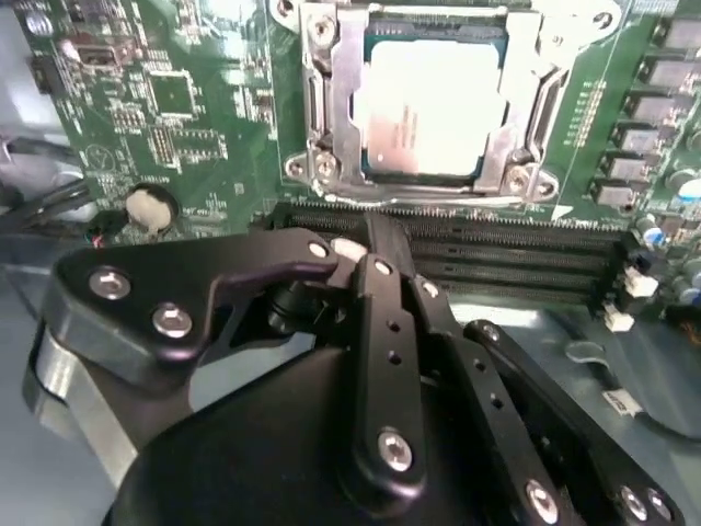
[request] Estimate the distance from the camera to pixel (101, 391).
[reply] 0.065 m
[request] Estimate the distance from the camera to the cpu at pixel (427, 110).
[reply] 0.143 m
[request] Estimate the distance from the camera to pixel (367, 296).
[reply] 0.100 m
